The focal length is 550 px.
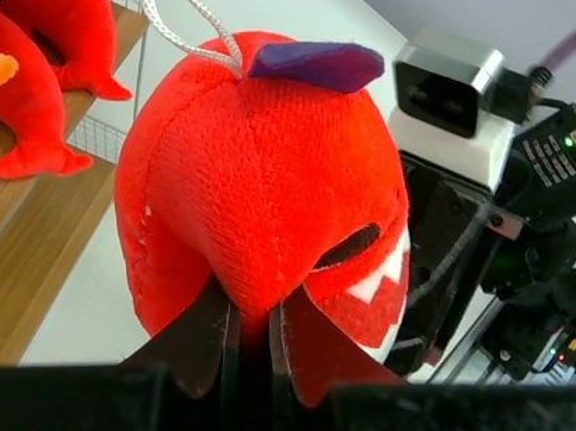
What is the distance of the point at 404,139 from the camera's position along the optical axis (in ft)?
0.895

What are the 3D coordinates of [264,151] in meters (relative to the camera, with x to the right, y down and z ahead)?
(-0.005, -0.013, 0.113)

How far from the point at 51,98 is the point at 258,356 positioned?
30.6 cm

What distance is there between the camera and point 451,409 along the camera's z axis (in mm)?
33

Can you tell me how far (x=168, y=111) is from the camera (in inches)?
4.81

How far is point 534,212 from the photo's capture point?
12.16 inches

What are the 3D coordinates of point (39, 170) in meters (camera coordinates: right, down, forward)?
(-0.165, -0.030, 0.352)

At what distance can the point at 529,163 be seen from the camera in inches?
11.96

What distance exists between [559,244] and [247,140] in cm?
31.2

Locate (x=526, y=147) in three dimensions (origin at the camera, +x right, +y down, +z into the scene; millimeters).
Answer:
(130, -37, 306)

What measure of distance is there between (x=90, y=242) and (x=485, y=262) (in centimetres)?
46.3

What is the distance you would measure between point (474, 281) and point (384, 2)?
2.722 ft

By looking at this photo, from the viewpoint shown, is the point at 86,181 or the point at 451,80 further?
the point at 86,181

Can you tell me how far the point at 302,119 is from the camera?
11.8cm

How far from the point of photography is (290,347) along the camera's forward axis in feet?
0.281

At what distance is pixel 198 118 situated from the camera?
116 millimetres

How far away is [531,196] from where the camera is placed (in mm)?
305

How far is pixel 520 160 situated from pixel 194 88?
0.770 feet

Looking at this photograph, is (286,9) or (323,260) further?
(286,9)

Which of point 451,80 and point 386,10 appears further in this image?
point 386,10

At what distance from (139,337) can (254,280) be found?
0.506 m

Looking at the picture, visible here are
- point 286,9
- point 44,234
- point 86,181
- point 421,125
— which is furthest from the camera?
point 286,9

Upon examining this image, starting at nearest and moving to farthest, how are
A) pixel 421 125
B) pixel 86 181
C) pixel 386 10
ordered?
1. pixel 421 125
2. pixel 86 181
3. pixel 386 10
